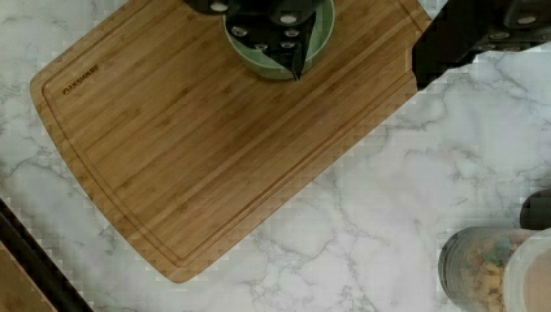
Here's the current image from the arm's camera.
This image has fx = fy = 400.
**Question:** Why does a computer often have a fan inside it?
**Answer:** The fan moves air over the parts to keep them from overheating.

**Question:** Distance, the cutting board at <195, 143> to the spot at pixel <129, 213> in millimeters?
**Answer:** ~104 millimeters

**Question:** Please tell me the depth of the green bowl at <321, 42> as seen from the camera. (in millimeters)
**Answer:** ~414 millimeters

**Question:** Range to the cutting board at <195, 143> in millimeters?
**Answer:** ~446 millimeters

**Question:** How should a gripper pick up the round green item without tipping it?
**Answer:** Grip it by the rim and keep it level

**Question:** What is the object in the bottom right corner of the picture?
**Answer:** A clear container with small pieces inside

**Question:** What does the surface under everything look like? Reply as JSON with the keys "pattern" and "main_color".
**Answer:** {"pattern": "marble", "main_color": "white"}

